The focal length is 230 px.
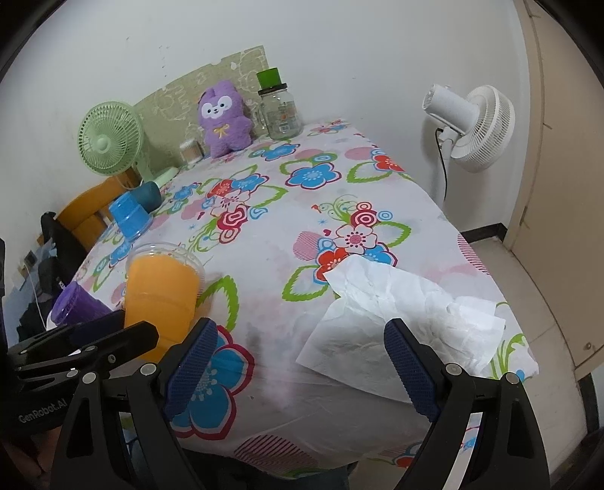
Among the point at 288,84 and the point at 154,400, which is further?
the point at 288,84

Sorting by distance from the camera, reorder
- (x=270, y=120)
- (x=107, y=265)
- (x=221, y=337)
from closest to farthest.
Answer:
1. (x=221, y=337)
2. (x=107, y=265)
3. (x=270, y=120)

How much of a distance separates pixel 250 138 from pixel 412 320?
0.600 m

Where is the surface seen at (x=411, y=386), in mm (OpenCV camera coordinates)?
(45, 52, 76)

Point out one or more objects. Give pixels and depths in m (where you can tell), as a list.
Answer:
- purple plastic cup (74,305)
- orange plastic cup (162,290): 0.146 m

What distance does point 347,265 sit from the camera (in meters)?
0.177

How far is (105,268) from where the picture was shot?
0.320 meters

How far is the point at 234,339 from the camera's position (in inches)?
6.49

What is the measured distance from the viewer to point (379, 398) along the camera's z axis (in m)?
0.111

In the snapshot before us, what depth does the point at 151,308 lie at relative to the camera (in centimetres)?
13.8

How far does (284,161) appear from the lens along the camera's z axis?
39.9 centimetres

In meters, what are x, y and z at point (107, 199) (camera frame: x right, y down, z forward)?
(-0.756, -0.230, 0.659)

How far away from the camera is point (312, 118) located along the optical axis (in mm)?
610

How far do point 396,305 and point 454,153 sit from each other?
630 mm

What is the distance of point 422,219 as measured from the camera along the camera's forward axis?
0.673 feet

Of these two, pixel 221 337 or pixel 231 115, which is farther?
pixel 231 115

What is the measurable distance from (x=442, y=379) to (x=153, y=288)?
17.7 centimetres

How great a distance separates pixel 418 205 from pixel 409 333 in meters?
0.175
